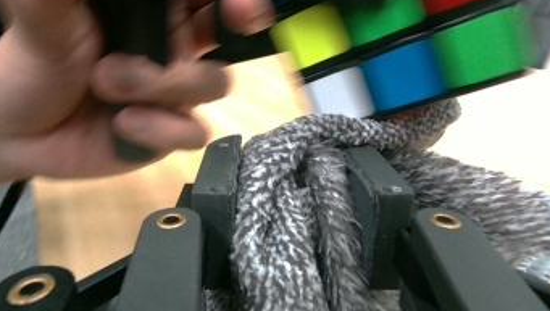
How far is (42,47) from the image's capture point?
4.57 inches

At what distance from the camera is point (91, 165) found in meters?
0.165

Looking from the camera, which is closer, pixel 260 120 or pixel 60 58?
pixel 60 58

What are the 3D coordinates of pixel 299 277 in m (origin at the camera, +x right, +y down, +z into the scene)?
(0.005, 0.026, 0.076)

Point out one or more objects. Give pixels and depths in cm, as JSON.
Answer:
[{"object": "cube", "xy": [416, 39], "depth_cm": 8.9}]

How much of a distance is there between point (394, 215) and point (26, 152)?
0.161 meters

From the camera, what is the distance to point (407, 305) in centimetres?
7.1

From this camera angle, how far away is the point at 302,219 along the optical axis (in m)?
0.083

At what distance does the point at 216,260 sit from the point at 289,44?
0.059 m

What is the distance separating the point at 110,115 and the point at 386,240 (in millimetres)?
133

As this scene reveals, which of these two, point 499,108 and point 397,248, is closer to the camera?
point 397,248

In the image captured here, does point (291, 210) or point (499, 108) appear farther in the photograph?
point (499, 108)

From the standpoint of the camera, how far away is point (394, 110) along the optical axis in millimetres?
99

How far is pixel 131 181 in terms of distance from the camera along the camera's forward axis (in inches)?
11.31

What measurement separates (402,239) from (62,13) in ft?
0.391

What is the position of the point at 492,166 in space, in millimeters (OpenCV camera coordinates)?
(182, 9, 300)

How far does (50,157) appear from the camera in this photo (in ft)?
0.514

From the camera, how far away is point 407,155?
0.102m
